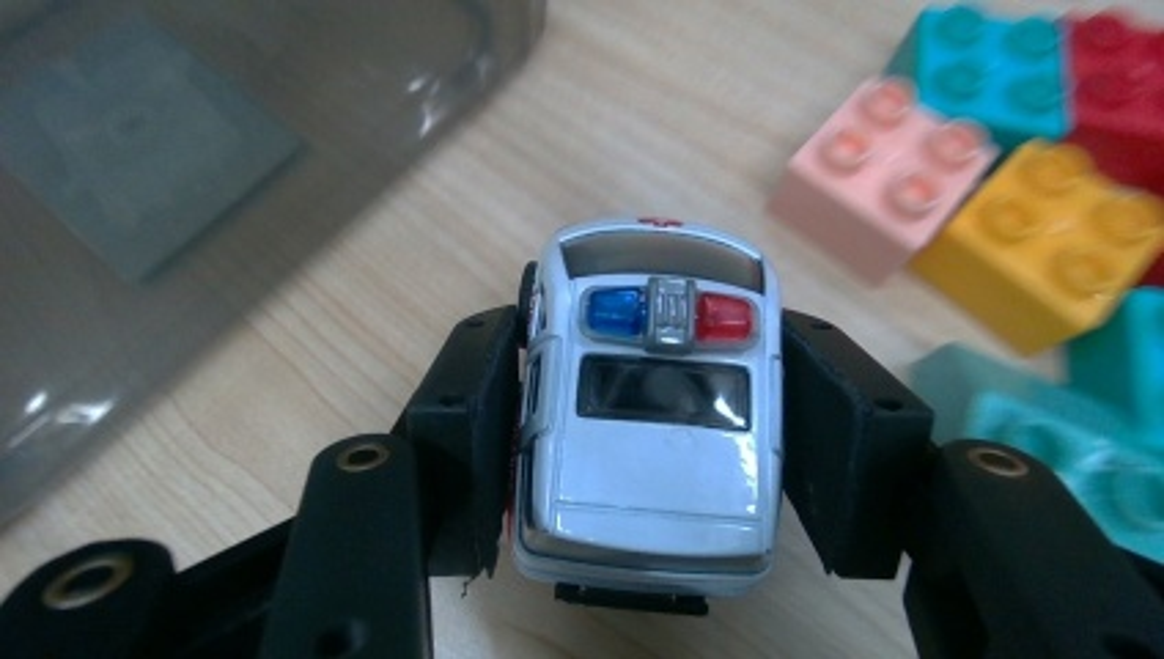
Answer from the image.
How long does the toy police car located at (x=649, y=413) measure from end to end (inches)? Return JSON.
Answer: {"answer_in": 2.1}
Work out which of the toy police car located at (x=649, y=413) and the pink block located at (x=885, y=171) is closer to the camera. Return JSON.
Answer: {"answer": "toy police car"}
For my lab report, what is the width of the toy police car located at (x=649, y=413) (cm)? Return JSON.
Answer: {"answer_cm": 3.5}
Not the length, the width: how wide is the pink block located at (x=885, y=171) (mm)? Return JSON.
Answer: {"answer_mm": 31}
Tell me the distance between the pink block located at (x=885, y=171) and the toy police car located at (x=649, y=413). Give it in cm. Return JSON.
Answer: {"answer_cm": 8.3}
